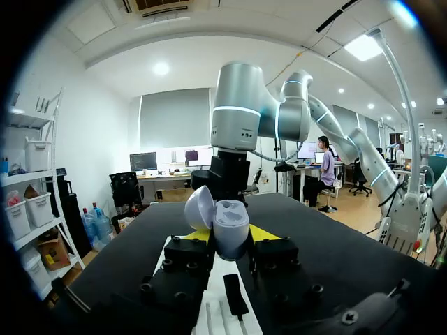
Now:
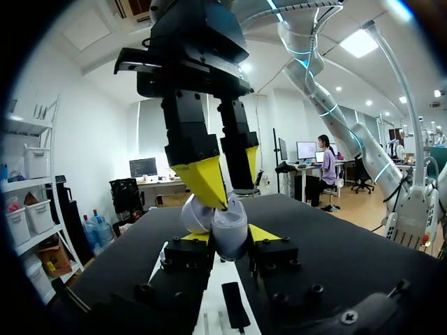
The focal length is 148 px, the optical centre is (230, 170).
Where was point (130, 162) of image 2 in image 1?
[131, 156]
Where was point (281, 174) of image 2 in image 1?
[280, 173]
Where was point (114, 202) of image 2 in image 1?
[114, 196]
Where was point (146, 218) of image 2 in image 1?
[147, 213]
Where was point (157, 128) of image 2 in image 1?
[158, 122]
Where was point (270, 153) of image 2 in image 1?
[270, 151]
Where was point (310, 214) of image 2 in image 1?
[308, 215]
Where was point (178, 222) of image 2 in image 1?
[180, 217]
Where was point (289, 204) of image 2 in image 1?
[287, 203]
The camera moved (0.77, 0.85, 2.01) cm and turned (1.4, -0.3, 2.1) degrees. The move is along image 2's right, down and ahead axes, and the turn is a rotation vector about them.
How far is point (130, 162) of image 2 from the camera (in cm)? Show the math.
Match in image 1: (131, 156)
Lens distortion: too large to triangulate
Depth by eye ≈ 236.5 cm
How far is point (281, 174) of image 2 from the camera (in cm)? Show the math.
Match in image 1: (280, 173)
Lens distortion: small
Without the rotation = (280, 173) rotated by (-1.4, 0.3, -2.1) degrees = (281, 175)
Shift in y = 175 − 174 = 1 px, too small to triangulate
Depth by eye ≈ 284.9 cm
